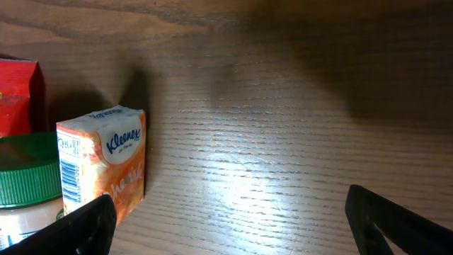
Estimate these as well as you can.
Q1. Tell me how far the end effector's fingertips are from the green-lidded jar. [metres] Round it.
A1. ~0.12 metres.

